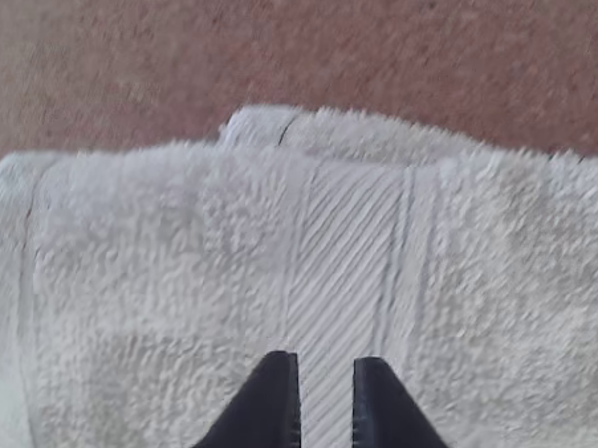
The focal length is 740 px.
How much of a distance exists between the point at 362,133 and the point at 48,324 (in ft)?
0.331

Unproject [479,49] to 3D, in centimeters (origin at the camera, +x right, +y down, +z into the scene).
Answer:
(4.2, -4.1, 16.3)

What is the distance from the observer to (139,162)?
0.184 m

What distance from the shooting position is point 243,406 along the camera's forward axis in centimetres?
7.6

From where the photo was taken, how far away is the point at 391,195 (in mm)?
166

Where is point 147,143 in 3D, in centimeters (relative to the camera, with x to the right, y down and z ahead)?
(-4.0, -2.1, 18.6)

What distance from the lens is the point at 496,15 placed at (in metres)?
0.161

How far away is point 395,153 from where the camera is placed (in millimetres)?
167

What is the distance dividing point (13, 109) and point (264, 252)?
0.091m

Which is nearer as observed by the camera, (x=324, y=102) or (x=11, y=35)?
(x=324, y=102)

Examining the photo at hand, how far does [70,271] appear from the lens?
0.619 feet

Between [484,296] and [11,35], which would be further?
[11,35]

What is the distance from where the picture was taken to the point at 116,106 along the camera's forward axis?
18.9cm

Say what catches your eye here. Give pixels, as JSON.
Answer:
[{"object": "towel", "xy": [159, 269]}]

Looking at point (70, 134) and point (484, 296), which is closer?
point (484, 296)

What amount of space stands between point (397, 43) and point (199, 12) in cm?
5.3

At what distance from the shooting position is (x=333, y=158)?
0.170m

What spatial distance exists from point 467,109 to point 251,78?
5.3 cm
